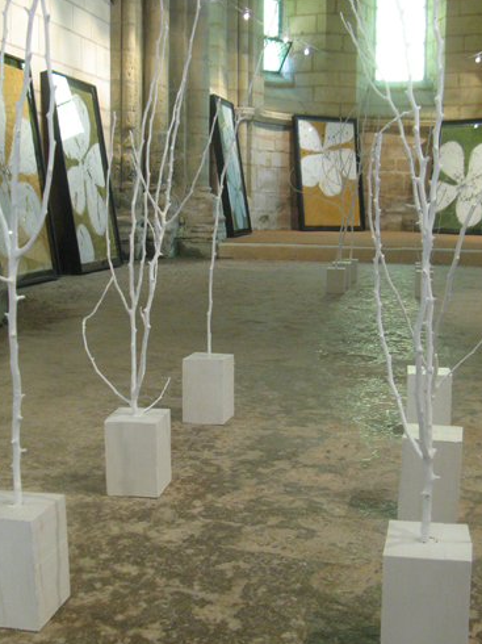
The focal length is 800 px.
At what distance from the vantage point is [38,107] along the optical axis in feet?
23.3

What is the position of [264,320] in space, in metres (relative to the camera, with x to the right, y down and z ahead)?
(0.15, -0.01, 5.07)

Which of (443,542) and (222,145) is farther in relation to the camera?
(222,145)

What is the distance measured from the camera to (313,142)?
1308 centimetres

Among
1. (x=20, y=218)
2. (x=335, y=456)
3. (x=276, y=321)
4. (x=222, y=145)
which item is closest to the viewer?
(x=335, y=456)

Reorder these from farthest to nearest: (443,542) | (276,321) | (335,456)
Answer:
(276,321) → (335,456) → (443,542)

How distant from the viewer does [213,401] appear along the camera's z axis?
2836 mm

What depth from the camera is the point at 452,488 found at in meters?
1.98

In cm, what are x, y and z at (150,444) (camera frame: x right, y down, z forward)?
(-24, 33, 214)

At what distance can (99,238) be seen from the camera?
8.02 m

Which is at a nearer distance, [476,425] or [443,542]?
[443,542]

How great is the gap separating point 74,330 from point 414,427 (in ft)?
9.61

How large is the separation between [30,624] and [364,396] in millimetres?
1962

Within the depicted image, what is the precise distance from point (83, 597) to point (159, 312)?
146 inches

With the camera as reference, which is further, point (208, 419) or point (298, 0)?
point (298, 0)

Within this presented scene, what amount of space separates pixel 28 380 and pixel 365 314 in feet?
8.41

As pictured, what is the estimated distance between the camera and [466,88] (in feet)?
43.1

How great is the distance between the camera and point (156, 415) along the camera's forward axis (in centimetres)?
226

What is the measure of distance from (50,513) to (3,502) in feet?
0.35

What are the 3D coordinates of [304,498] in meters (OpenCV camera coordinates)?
(0.17, 0.48, 2.18)

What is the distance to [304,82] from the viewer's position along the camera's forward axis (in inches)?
527

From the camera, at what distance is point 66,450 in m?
2.58

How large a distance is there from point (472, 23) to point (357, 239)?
15.7 feet
